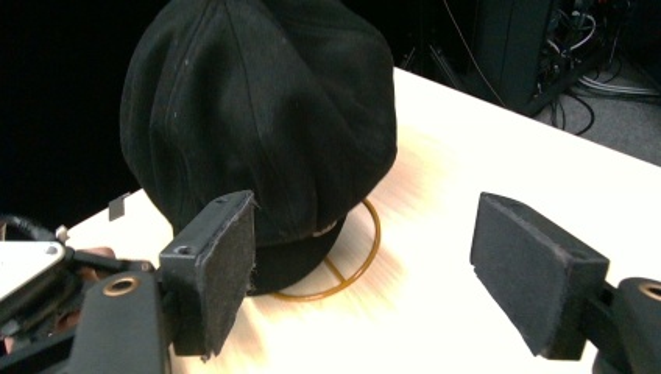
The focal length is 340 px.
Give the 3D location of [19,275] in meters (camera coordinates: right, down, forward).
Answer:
(-0.198, 0.056, 0.215)

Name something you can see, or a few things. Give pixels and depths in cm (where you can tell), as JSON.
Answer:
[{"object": "cap", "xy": [258, 117], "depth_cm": 19.4}, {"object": "brass-coloured ring", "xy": [354, 265]}]

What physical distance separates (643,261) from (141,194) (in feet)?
1.999

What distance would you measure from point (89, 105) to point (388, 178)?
988 millimetres

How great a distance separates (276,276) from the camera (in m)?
0.289

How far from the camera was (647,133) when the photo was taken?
4.120ft

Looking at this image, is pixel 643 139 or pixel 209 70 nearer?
pixel 209 70

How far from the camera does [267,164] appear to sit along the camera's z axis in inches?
8.00

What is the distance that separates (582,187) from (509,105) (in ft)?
3.858

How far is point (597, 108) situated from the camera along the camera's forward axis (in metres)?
1.394

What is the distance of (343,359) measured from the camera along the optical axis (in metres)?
0.290

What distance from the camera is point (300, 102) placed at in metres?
0.195

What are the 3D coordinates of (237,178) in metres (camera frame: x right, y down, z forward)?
(-0.058, -0.005, 0.215)

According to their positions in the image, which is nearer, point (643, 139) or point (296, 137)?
point (296, 137)

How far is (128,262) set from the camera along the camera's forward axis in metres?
0.265

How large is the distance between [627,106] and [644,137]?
193mm

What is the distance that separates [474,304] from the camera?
0.297m

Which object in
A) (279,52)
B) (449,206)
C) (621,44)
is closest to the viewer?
(279,52)
